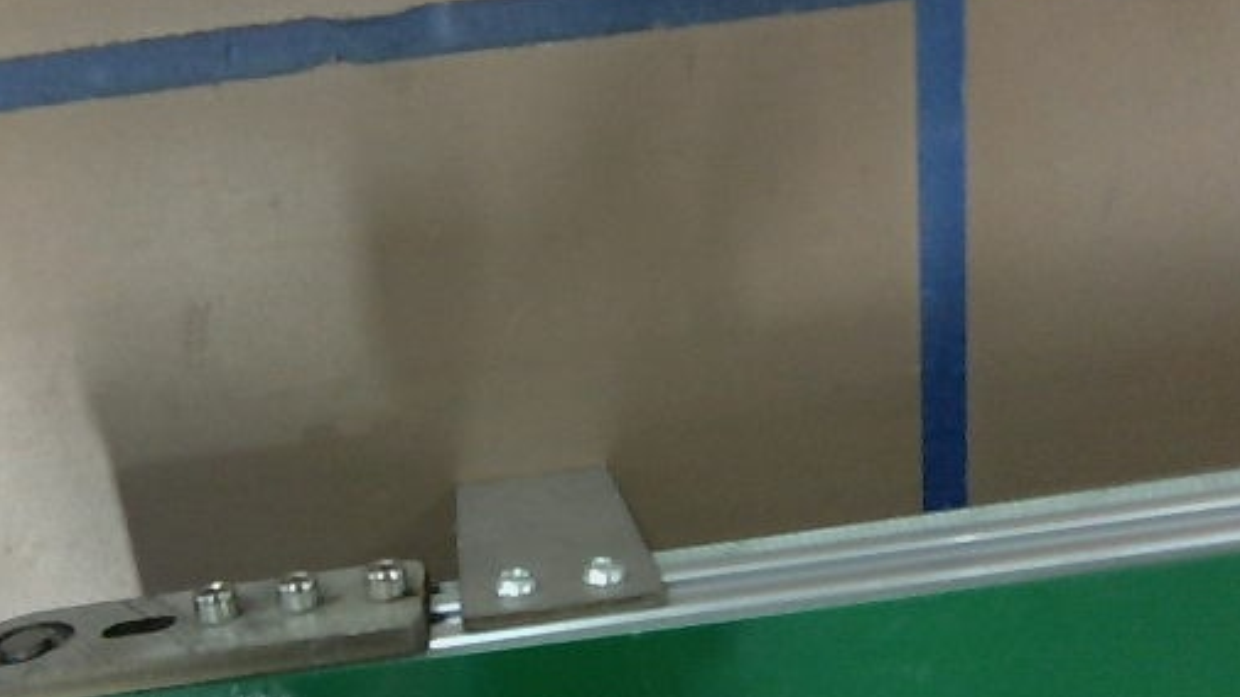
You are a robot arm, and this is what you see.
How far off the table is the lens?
About 237 millimetres.
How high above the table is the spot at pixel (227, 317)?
About 0 millimetres.
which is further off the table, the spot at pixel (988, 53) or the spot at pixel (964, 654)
The spot at pixel (964, 654).
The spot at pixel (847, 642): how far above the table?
About 70 millimetres.
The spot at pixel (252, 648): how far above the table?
About 70 millimetres.
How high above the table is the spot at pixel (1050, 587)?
About 70 millimetres.
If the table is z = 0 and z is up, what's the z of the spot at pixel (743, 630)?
About 70 millimetres.
